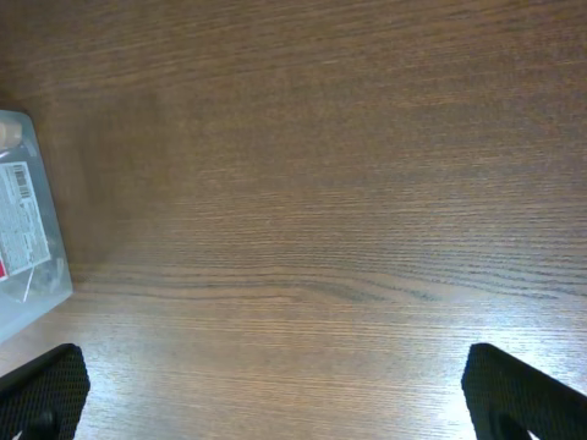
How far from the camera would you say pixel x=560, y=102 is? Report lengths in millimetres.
249 millimetres

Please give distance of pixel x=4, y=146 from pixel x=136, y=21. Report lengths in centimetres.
13.5 centimetres

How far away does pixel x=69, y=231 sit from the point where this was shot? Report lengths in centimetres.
33.4 centimetres

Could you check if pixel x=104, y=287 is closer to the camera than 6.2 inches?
nope

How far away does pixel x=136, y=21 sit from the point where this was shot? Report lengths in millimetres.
284 millimetres

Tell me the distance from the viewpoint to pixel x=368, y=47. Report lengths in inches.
10.3 inches

